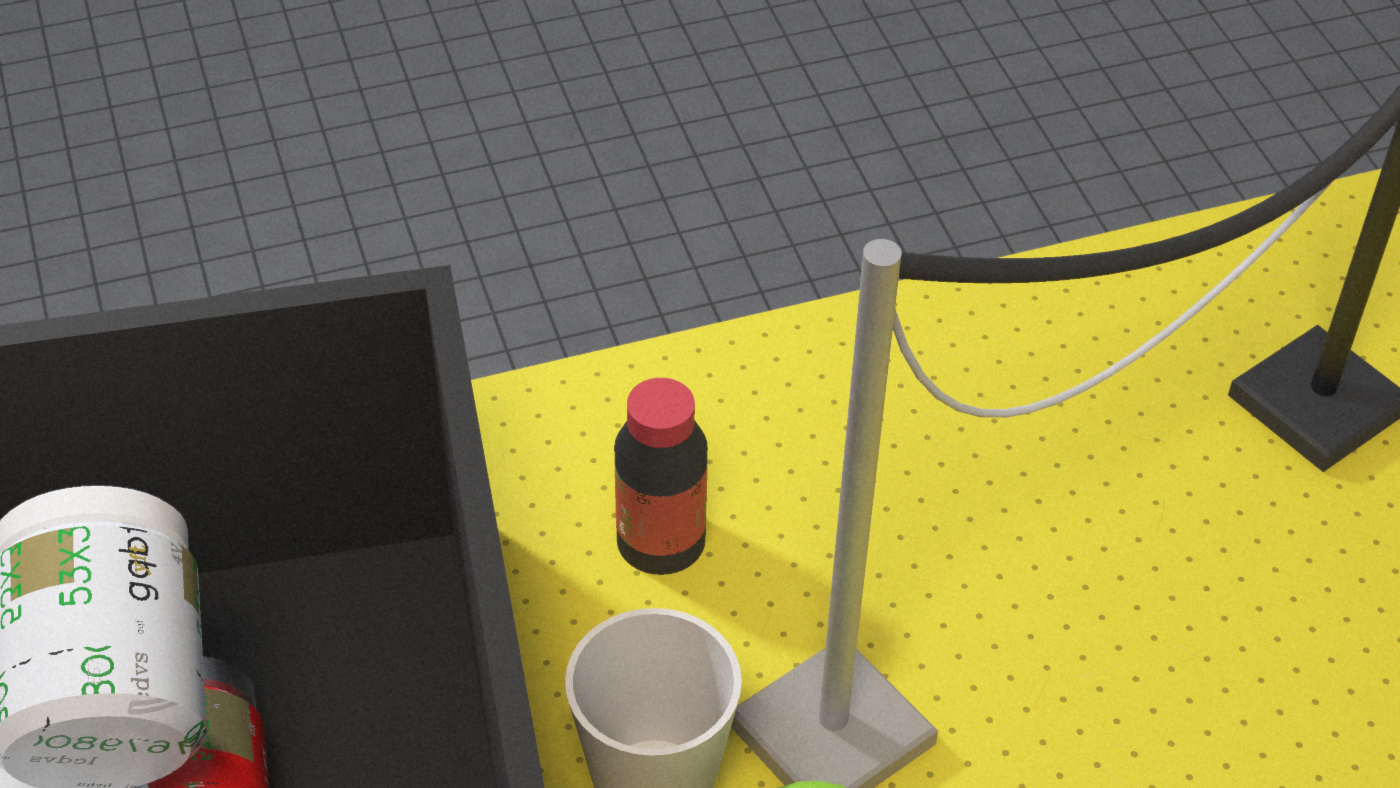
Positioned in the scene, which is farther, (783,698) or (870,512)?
(783,698)

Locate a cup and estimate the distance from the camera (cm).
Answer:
[653,699], 95.3 cm

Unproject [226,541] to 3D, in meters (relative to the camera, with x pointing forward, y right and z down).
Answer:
(1.016, -0.217, 0.068)

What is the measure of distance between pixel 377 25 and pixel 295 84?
0.133 meters

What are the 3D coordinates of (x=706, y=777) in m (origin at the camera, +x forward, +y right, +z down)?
(0.913, 0.003, 0.158)

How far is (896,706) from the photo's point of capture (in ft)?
3.186

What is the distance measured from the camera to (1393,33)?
2.570 meters

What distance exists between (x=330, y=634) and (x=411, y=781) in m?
0.088

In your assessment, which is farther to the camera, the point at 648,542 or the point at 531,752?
the point at 648,542

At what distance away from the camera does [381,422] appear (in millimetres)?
977

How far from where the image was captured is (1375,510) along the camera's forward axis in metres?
1.066

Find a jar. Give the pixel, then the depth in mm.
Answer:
(98, 640), 789 mm

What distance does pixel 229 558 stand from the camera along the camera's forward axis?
3.365 feet

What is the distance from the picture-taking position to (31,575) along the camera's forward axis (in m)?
0.805

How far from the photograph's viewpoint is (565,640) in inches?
39.77

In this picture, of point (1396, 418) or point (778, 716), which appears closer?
point (778, 716)

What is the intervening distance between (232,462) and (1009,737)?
1.194ft

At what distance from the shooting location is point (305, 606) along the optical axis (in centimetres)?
101.7

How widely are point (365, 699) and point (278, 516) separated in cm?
9.5
